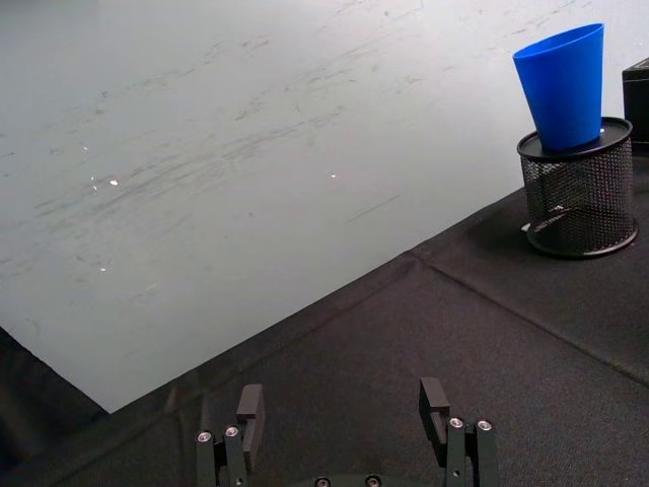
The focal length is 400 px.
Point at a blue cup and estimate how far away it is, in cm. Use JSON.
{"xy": [563, 87], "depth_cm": 30.2}
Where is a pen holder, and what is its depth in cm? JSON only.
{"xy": [580, 199], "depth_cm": 32.8}
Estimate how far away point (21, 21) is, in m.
0.51
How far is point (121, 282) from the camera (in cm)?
64.7
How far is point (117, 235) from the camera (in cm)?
62.4
